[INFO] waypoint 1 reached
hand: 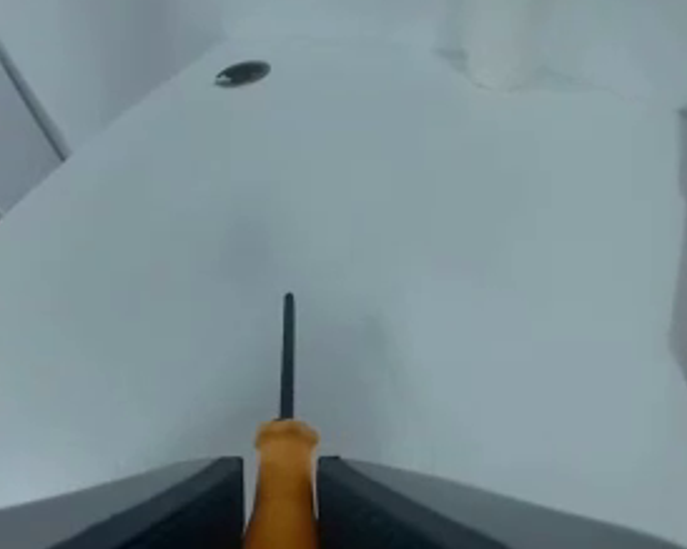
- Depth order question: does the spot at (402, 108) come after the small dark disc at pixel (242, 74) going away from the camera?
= Nope
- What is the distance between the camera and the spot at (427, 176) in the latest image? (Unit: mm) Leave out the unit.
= 281
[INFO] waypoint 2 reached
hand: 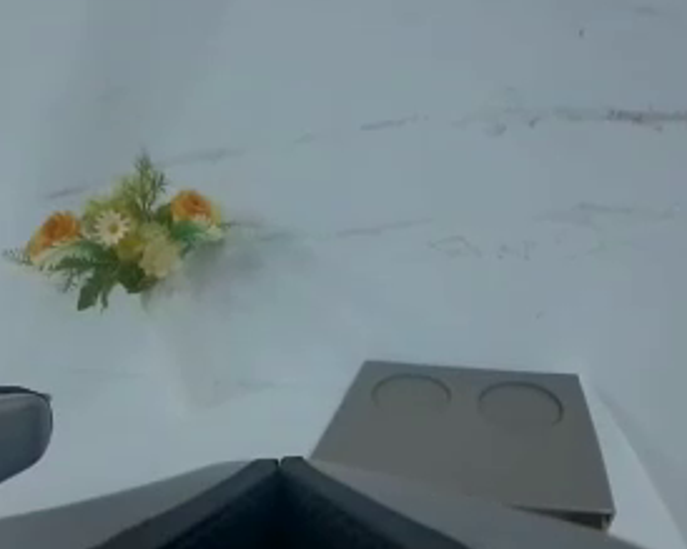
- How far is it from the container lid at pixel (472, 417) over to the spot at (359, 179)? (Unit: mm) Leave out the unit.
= 261
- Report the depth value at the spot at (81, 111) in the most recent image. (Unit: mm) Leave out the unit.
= 415
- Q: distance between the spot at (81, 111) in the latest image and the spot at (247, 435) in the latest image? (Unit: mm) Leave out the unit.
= 477
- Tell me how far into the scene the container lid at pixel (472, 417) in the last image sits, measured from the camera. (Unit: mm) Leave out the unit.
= 337
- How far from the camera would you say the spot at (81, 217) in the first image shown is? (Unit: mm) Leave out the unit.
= 283
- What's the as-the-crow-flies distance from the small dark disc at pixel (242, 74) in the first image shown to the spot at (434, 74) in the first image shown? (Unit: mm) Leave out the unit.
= 221
